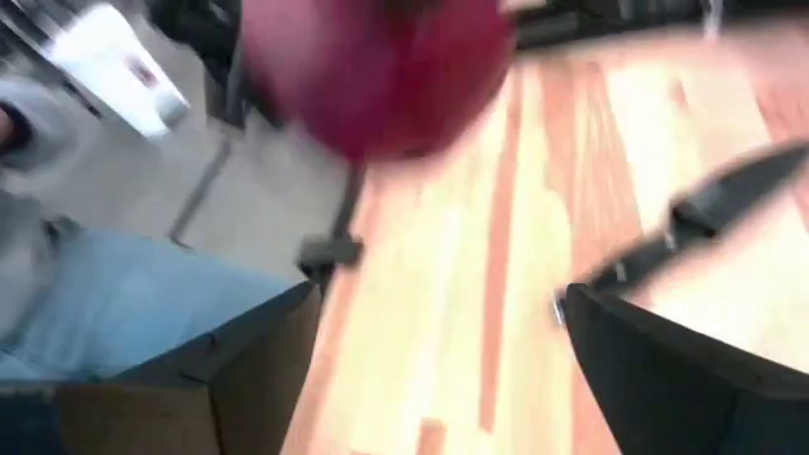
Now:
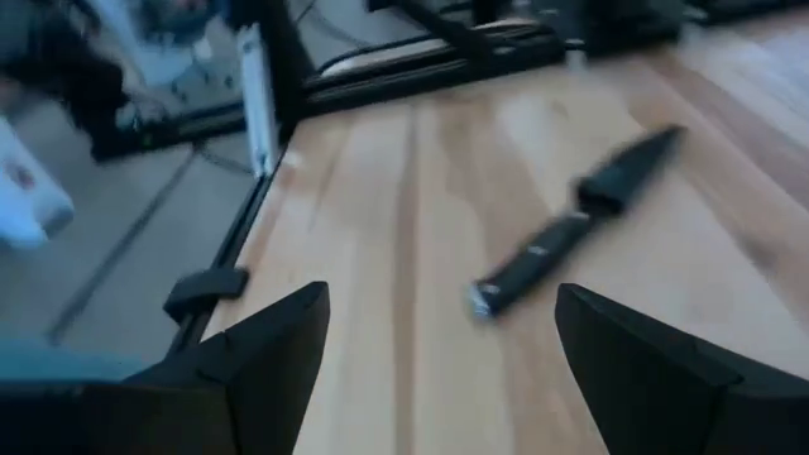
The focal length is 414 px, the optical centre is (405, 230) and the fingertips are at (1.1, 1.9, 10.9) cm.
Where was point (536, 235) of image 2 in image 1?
[624, 253]
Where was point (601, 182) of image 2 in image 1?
[697, 204]
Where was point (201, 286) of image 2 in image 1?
[320, 251]
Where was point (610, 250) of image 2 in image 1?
[695, 278]
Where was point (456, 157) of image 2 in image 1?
[557, 145]
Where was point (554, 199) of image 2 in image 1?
[651, 213]
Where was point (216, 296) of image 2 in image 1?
[333, 260]
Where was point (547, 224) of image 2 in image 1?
[637, 242]
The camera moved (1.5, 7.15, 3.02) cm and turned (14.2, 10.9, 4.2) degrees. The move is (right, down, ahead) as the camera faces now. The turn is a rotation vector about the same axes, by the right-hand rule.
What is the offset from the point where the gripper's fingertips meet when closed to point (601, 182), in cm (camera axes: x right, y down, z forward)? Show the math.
In image 1: (697, 204)
Lens distortion: small
Corrected for the turn = (697, 204) rotated by (-14.2, -10.9, -4.2) degrees = (595, 288)
Disparity in y = 288 - 182 = 106 px
Pixels from centre = 288 - 230 = 58 px
Depth = (focal length * move down - pixels from centre * move ahead) / disparity = (414 * 7.15 - 58 * 3.02) / 106 = (2960.1 - 175.16) / 106 = 2784.94 / 106 = 26.3 cm
Right of the camera = (x - centre x) * depth / focal length = (601 - 405) * 26.3 / 414 = 12.5 cm
Down from the camera = (y - centre y) * depth / focal length = (182 - 230) * 26.3 / 414 = -3.0 cm
Offset = (right, down, depth) - fingertips = (12.5, -3.0, 26.3) - (1.1, 1.9, 10.9) = (11.4, -4.9, 15.4) cm
Is that point where the fingertips would close? no
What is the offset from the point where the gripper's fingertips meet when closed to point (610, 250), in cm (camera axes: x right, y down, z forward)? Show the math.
In image 1: (695, 278)
Lens distortion: small
Corrected for the turn = (695, 278) rotated by (-14.2, -10.9, -4.2) degrees = (607, 358)
Disparity in y = 358 - 250 = 108 px
Pixels from centre = 358 - 230 = 128 px
Depth = (focal length * move down - pixels from centre * move ahead) / disparity = (414 * 7.15 - 128 * 3.02) / 108 = (2960.1 - 386.56) / 108 = 2573.54 / 108 = 23.8 cm
Right of the camera = (x - centre x) * depth / focal length = (610 - 405) * 23.8 / 414 = 11.8 cm
Down from the camera = (y - centre y) * depth / focal length = (250 - 230) * 23.8 / 414 = 1.1 cm
Offset = (right, down, depth) - fingertips = (11.8, 1.1, 23.8) - (1.1, 1.9, 10.9) = (10.7, -0.8, 12.9) cm
Is that point where the fingertips would close? no
